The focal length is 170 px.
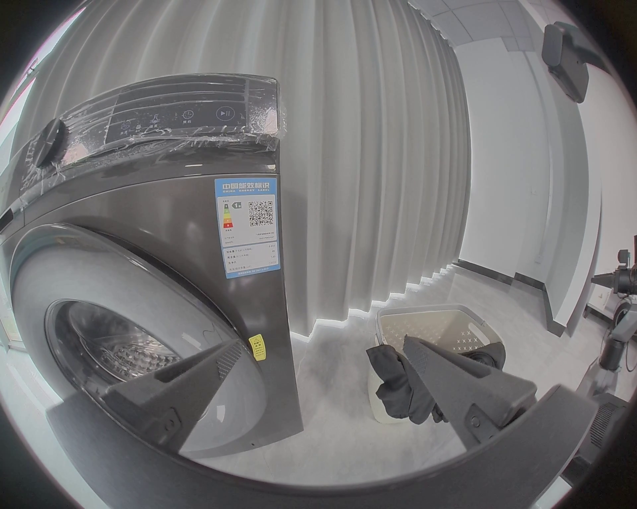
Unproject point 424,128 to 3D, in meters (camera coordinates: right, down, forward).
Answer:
(0.692, -0.831, 0.857)

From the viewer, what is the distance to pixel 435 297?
46.17 inches

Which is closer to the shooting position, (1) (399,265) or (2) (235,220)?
(2) (235,220)

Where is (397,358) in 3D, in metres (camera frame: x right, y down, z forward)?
(0.181, 0.240, 0.338)

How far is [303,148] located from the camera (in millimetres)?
572

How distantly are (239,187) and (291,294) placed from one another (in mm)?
679

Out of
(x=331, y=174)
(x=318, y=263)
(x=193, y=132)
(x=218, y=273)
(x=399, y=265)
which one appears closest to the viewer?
(x=193, y=132)

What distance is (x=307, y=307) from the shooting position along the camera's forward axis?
30.88 inches

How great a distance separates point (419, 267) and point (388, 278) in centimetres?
41.5

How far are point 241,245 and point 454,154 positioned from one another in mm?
1826

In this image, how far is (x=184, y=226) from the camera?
0.146 m

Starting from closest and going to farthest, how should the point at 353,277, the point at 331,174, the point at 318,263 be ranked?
the point at 331,174, the point at 318,263, the point at 353,277

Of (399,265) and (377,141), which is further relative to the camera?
(399,265)

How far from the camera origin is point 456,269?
167.2 centimetres

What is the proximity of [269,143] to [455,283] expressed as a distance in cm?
184.4

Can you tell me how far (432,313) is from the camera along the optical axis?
0.528 m

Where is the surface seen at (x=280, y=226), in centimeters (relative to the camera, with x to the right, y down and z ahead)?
(-4.5, -3.3, 20.0)

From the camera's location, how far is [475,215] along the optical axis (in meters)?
1.504

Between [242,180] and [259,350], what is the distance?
0.232 meters

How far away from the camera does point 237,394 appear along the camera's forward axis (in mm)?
191

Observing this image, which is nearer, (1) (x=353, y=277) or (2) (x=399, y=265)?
(1) (x=353, y=277)

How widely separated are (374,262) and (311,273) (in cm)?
37.0

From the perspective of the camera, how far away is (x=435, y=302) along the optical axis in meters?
1.102
